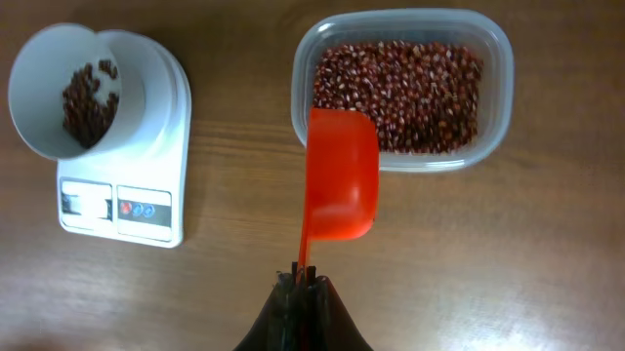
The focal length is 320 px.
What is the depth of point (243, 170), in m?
0.340
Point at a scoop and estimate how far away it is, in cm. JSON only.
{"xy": [342, 149], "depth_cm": 11.0}
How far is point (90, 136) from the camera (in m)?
0.316
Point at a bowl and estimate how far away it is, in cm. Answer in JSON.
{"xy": [65, 45], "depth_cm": 29.8}
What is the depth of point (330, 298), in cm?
7.6
